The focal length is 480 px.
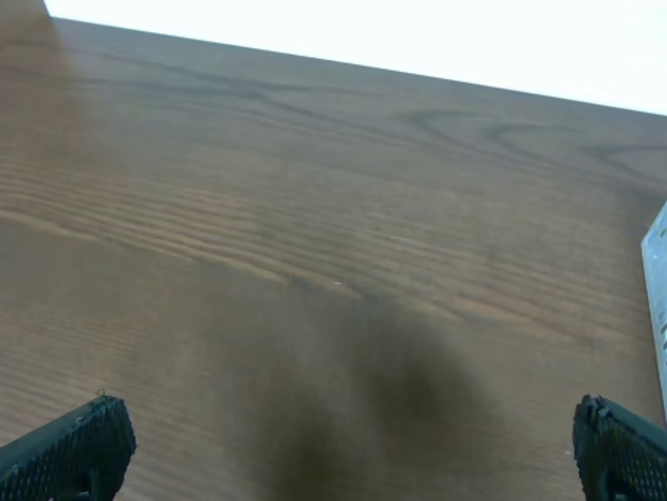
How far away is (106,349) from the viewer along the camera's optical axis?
1.087 feet

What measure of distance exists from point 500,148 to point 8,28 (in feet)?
2.05

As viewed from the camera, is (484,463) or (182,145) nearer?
(484,463)

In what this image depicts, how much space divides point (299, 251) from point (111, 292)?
146 mm

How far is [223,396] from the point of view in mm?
312

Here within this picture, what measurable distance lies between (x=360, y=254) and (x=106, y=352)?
7.94 inches

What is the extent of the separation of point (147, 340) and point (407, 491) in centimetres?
20.1

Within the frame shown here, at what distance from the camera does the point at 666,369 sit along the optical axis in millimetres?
318

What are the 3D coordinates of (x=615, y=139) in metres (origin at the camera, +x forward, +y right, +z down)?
(0.508, 0.308, -0.121)

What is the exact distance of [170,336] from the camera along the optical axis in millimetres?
339

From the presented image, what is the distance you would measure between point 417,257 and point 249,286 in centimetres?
13.8

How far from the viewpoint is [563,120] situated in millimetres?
529

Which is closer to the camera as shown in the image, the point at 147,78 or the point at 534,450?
the point at 534,450

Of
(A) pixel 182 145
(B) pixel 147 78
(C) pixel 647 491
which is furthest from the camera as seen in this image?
(B) pixel 147 78

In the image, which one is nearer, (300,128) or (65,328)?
(65,328)

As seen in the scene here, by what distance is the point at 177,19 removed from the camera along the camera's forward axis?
61.7 centimetres

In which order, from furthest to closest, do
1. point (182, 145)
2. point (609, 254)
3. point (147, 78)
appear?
point (147, 78) → point (182, 145) → point (609, 254)

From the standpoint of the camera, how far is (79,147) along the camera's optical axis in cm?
47.7

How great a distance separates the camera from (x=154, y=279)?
37.2 cm

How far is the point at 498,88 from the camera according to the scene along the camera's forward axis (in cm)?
56.9

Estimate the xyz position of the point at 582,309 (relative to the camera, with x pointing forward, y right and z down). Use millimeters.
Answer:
(363, 195, 46)

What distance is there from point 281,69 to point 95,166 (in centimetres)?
24.9

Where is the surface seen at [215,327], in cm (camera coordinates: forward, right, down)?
(34.5, -8.5, 5.5)
